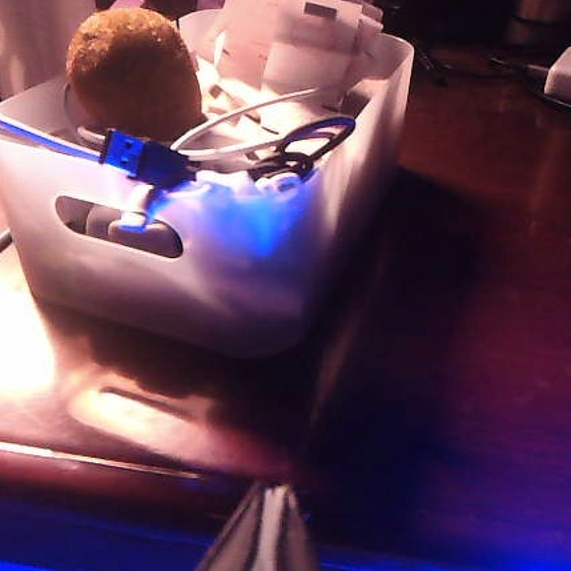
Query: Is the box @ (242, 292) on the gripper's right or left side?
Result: Left.
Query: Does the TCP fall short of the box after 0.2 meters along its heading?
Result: No.
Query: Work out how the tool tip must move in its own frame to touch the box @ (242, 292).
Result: Left 0.029 meters / down 0.055 meters / forward 0.144 meters.
